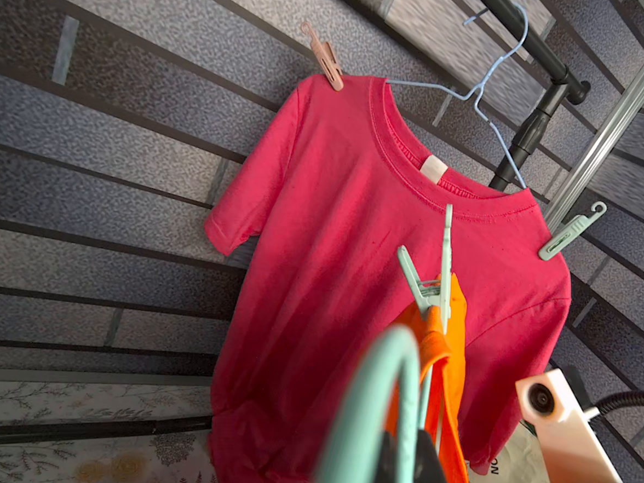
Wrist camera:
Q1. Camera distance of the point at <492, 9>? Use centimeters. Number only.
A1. 34

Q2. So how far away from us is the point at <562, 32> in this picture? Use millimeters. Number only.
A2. 597

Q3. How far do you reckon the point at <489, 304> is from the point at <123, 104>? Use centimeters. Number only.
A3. 49

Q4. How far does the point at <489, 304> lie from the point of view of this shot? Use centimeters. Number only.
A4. 38

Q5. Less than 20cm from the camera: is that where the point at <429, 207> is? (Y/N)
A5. N

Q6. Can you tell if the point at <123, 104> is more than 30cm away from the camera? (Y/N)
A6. Y

